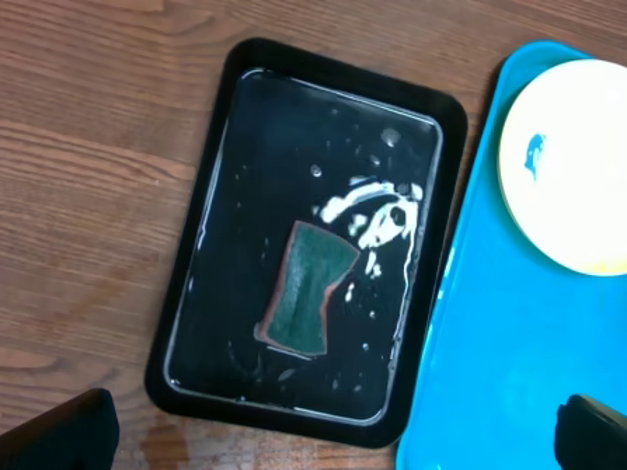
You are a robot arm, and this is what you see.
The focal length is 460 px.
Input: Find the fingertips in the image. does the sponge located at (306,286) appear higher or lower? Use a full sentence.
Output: In the image, the sponge located at (306,286) appears higher than the fingertips.
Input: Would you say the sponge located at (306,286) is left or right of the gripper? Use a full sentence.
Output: With respect to the fingers, the sponge located at (306,286) is located on the left.
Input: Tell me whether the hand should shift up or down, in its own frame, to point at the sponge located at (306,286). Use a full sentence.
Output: For pointing at the sponge located at (306,286), the required vertical shift in gripper coordinates is down.
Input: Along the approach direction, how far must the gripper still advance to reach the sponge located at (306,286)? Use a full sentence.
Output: Ignoring sideways offset, the sponge located at (306,286) is ahead of the fingertips along the gripper's axis by 0.237 metres.
